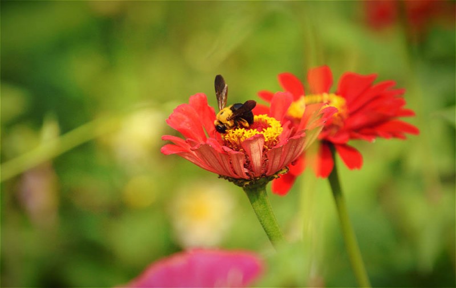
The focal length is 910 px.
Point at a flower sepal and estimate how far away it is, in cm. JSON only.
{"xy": [255, 180], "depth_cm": 34.0}
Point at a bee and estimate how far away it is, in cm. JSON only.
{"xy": [231, 111], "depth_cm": 36.6}
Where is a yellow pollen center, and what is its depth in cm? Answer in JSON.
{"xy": [253, 130], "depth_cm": 36.1}
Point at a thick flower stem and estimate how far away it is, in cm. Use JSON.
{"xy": [264, 213], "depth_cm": 35.1}
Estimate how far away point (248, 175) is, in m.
0.338
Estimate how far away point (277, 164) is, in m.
0.329
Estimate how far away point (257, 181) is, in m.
0.341
